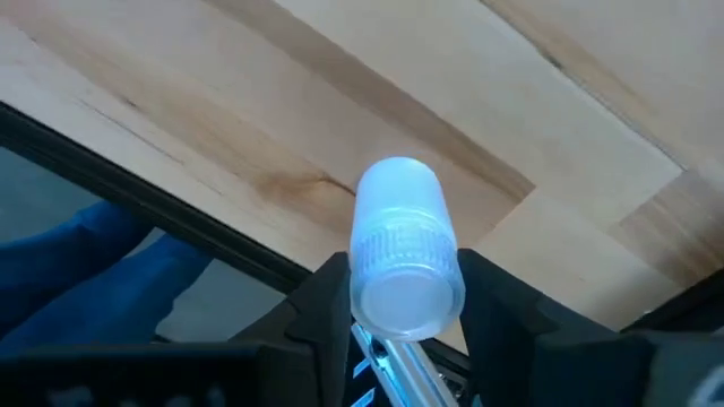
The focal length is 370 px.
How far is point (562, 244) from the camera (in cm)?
15.5
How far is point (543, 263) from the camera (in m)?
0.162
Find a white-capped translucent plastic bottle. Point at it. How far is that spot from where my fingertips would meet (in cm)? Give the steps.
Where the fingertips would meet: pixel (404, 265), depth: about 10.9 cm
White-capped translucent plastic bottle: pixel (408, 287), depth: about 8.9 cm
Ahead = object depth - fingertip depth = 8.9 - 10.9 = -2.0 cm
Right of the fingertips: about -0.1 cm
Down from the fingertips: about 0.2 cm
Distance = sqrt(ahead^2 + right^2 + down^2) = sqrt((-2.0)^2 + (-0.1)^2 + 0.2^2) = 2.0 cm
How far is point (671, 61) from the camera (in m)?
0.116
